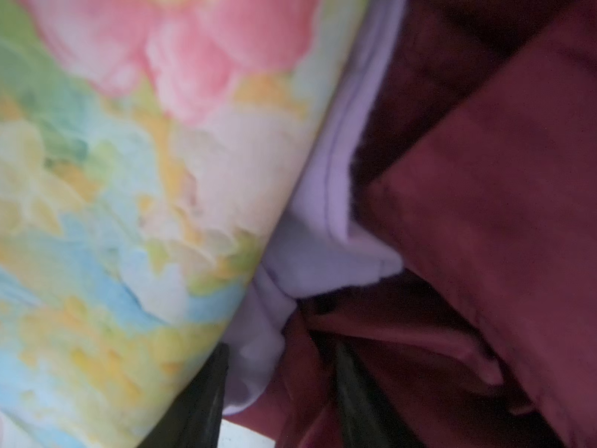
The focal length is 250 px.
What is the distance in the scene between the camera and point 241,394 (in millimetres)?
91

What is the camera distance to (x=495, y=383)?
9.2cm

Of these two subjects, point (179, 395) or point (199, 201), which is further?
point (179, 395)

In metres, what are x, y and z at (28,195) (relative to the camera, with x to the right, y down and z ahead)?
(-0.055, -0.005, 0.048)

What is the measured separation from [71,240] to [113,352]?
0.094ft

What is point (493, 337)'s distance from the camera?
0.067m

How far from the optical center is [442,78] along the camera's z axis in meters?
0.062

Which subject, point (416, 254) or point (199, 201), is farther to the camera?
point (416, 254)

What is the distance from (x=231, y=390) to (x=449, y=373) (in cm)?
7.9

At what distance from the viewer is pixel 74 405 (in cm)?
7.6

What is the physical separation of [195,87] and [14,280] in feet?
0.222

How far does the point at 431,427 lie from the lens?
8.8 centimetres

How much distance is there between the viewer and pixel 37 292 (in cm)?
5.9

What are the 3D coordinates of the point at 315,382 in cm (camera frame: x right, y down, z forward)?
(0.6, 5.1, 8.9)

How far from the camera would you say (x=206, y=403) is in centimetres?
6.7

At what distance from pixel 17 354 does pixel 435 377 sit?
137 mm

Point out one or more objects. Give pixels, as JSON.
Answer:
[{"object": "cloth", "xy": [319, 232]}]

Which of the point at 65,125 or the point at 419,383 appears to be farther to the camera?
the point at 419,383
